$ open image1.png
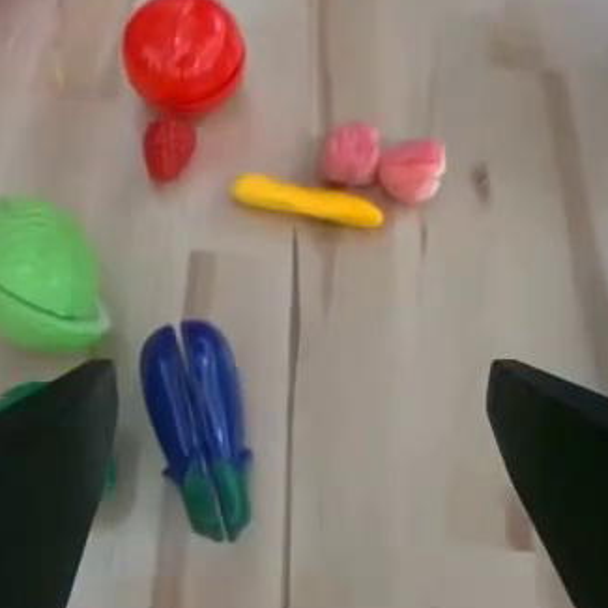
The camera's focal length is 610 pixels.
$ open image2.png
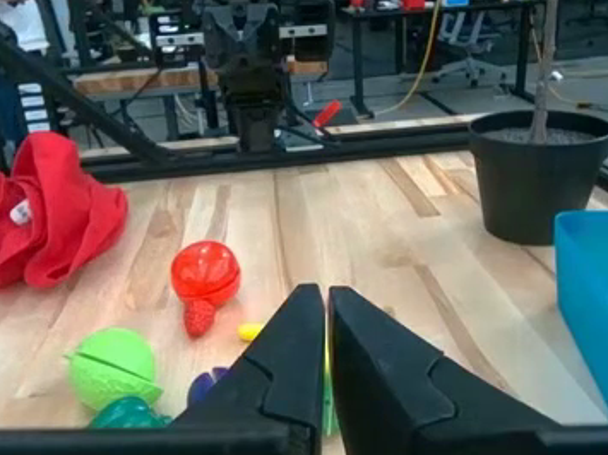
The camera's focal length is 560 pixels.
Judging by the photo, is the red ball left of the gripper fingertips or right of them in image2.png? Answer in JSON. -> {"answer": "left"}
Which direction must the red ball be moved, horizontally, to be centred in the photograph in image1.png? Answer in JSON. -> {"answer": "right"}
